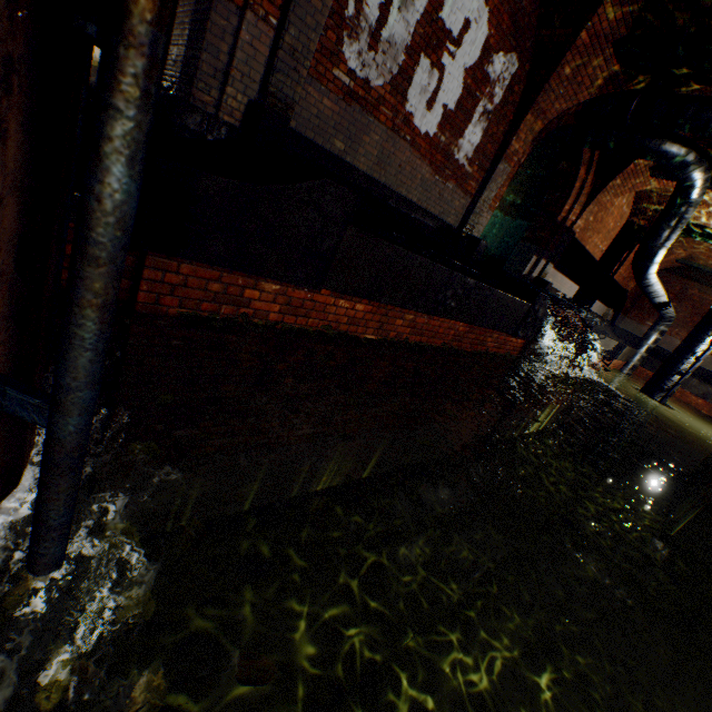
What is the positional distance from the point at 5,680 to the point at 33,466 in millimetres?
2343

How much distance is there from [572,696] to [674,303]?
22.2m

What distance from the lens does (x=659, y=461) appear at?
1853 centimetres

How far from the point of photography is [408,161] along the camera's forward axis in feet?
20.6

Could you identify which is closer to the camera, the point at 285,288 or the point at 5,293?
the point at 5,293

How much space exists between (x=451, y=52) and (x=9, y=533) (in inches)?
294

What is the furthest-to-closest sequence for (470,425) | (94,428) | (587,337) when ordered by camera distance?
1. (587,337)
2. (470,425)
3. (94,428)

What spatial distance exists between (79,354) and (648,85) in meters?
10.2

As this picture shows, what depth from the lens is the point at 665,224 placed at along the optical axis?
8.80m

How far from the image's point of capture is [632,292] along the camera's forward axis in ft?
64.5

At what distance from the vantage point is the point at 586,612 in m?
8.09

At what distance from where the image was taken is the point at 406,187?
6570 millimetres

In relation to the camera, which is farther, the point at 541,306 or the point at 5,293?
the point at 541,306

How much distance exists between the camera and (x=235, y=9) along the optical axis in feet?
12.9

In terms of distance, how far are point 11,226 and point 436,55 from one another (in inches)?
264

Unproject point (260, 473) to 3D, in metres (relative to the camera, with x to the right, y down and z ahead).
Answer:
(-1.33, 1.64, 4.98)

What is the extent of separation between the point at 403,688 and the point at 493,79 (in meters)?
9.86

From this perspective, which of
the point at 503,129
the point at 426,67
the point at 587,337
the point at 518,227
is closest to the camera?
the point at 426,67

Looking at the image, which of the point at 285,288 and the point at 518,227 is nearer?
the point at 285,288

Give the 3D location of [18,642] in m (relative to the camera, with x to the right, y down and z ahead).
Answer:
(-1.17, 0.99, 1.23)

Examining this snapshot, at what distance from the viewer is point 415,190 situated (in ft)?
22.1

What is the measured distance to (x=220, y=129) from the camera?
4223mm

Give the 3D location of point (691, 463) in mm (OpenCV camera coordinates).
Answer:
(16783, 5372, 17812)
